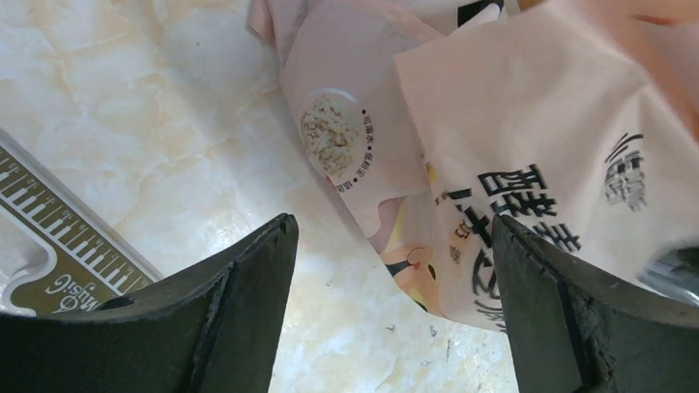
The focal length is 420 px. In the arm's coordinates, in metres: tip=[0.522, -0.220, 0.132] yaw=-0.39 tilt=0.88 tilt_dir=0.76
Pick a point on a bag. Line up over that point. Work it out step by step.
Bag: pixel (578, 102)
Going straight down, the gripper lands at: (309, 189)
Error right in the image: about 0.056 m
Error up in the image: about 0.043 m
Image right, in the arm's axes = (cos(yaw), sin(yaw)) = (cos(-0.39), sin(-0.39)) = (0.925, -0.380)
Image up, in the arm's axes = (-sin(yaw), cos(yaw)) = (0.380, 0.925)
Move = error right * image right + error up * image up = 0.056 * (0.925, -0.380) + 0.043 * (0.380, 0.925) = (0.068, 0.018) m
Target = tip + move = (0.522, -0.220) + (0.068, 0.018) = (0.590, -0.202) m
Distance to move = sqrt(0.068^2 + 0.018^2) = 0.070 m
Lined up to begin with (within 0.02 m)? 0.070 >= 0.02, so no
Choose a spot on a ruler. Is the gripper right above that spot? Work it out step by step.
Ruler: pixel (95, 269)
Going straight down, the gripper lands at: (309, 189)
Error right in the image: about -0.106 m
Error up in the image: about -0.031 m
Image right, in the arm's axes = (cos(yaw), sin(yaw)) = (cos(-0.39), sin(-0.39)) = (0.925, -0.380)
Image up, in the arm's axes = (-sin(yaw), cos(yaw)) = (0.380, 0.925)
Move = error right * image right + error up * image up = -0.106 * (0.925, -0.380) + (-0.031) * (0.380, 0.925) = (-0.110, 0.012) m
Target = tip + move = (0.522, -0.220) + (-0.110, 0.012) = (0.412, -0.208) m
Distance to move = sqrt((-0.110)^2 + 0.012^2) = 0.111 m
Lined up (within 0.02 m)? 0.111 >= 0.02, so no
